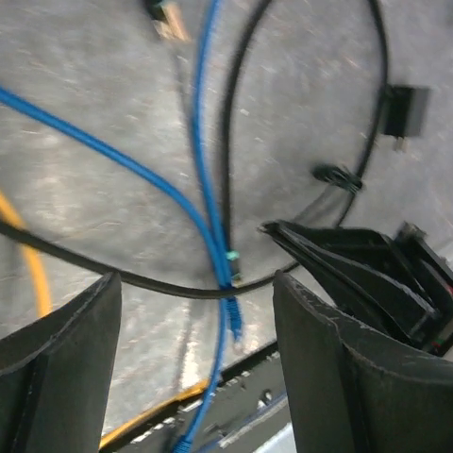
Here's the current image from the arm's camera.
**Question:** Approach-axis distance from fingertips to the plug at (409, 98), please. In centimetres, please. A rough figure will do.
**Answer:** 26

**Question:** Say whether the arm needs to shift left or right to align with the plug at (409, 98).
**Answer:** right

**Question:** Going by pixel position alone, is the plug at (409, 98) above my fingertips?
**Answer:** yes

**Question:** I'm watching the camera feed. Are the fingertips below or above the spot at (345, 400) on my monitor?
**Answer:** above

